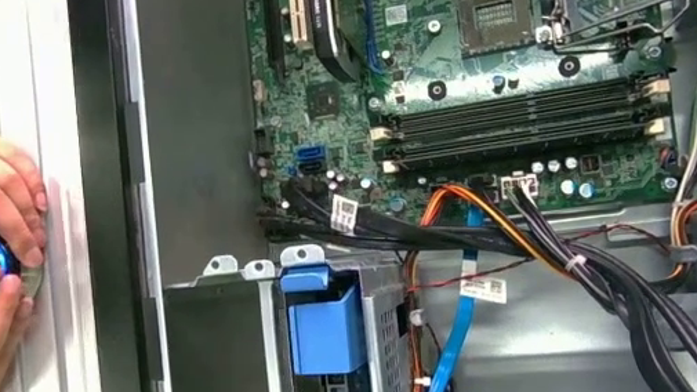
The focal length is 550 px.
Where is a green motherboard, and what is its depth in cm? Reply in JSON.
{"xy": [467, 91], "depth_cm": 32.7}
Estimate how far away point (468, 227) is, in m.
0.28
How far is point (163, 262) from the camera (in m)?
0.22
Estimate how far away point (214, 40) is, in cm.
31.7
